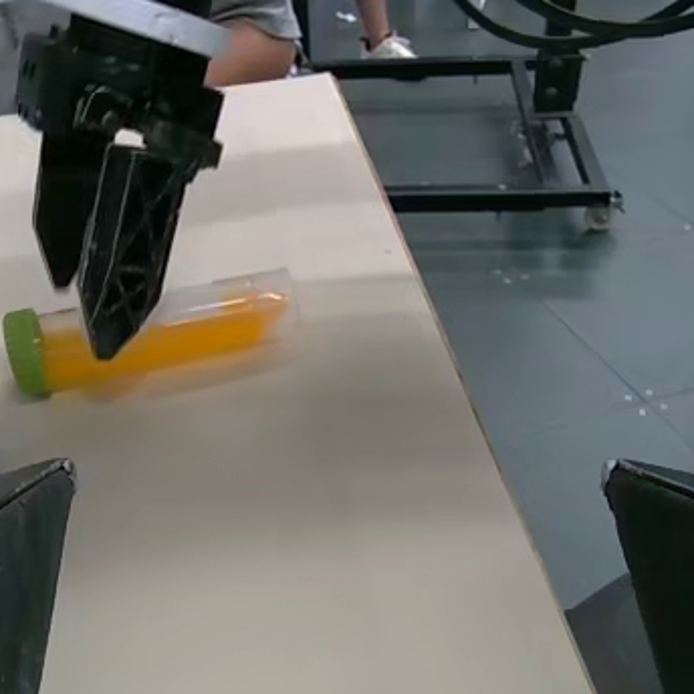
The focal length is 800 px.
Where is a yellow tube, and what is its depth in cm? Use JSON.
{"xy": [186, 335], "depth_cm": 32.9}
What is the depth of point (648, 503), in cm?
9.2
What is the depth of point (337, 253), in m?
0.399
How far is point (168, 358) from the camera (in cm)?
33.1
